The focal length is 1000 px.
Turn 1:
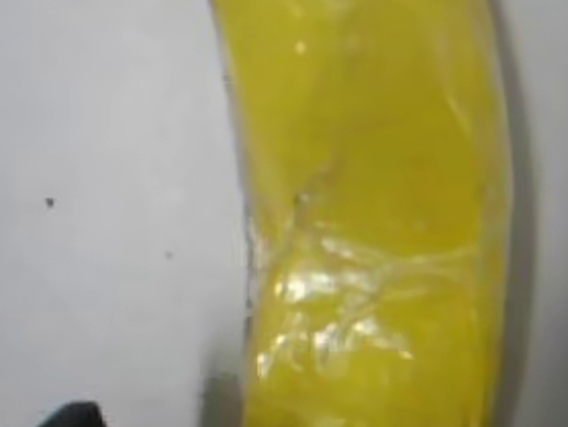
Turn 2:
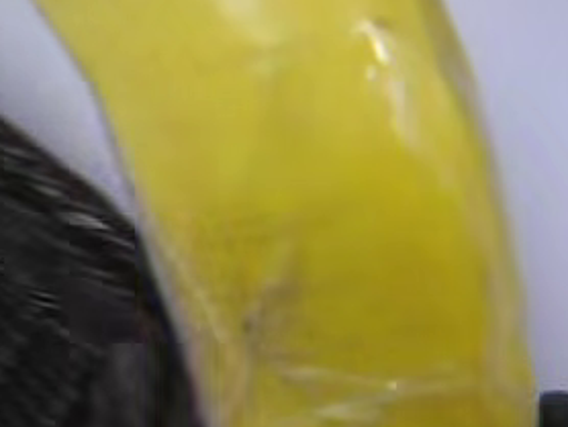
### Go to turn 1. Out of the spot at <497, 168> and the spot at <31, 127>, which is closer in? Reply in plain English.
When the spot at <497, 168> and the spot at <31, 127> are compared by distance to the camera, the closer is the spot at <497, 168>.

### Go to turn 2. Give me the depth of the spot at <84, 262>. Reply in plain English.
The distance from the camera to the spot at <84, 262> is 0.277 m.

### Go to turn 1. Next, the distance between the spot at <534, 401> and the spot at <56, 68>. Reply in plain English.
The distance separating the spot at <534, 401> and the spot at <56, 68> is roughly 0.083 m.

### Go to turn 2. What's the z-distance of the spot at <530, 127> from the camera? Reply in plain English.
The range from the camera to the spot at <530, 127> is 0.321 m.

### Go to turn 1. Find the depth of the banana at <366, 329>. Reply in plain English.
Seen from the camera, the banana at <366, 329> lies at a depth of 0.112 m.

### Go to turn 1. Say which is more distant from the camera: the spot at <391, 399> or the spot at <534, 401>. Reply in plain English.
Of the spot at <391, 399> and the spot at <534, 401>, the one with the larger depth is the spot at <534, 401>.

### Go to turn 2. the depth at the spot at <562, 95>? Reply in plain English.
The estimated depth of the spot at <562, 95> from the camera is 0.322 m.

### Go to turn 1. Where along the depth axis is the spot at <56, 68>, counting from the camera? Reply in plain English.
Measured from the camera, the spot at <56, 68> is 0.145 m away.

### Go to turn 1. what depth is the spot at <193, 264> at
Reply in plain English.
The distance between the lens and the spot at <193, 264> is 0.145 m.

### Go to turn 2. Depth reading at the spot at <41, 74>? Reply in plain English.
Along the camera's viewing axis, the spot at <41, 74> is 0.319 m out.

